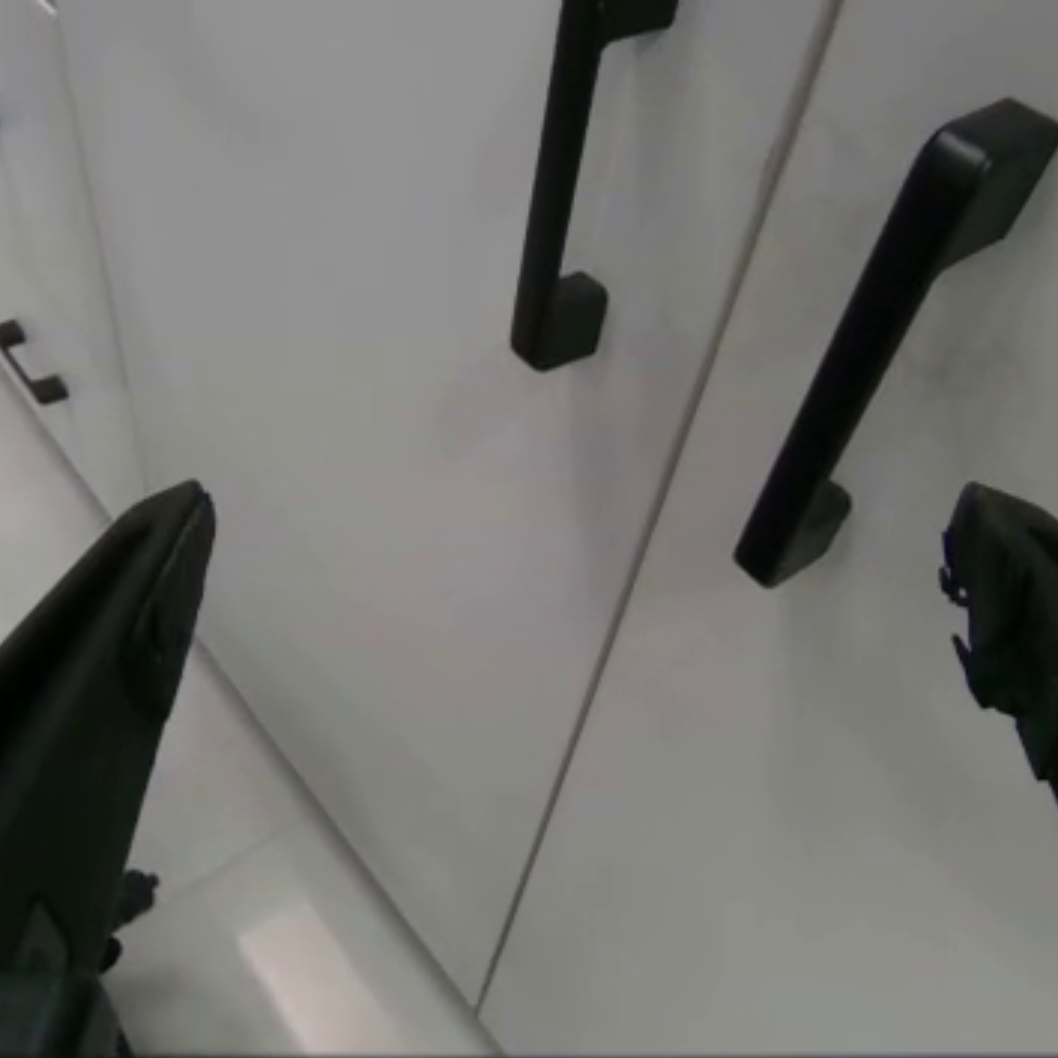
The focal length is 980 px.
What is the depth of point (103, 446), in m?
0.76
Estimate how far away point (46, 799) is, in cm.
7.8
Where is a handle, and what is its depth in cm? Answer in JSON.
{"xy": [981, 162], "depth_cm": 12.3}
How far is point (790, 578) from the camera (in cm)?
19.7
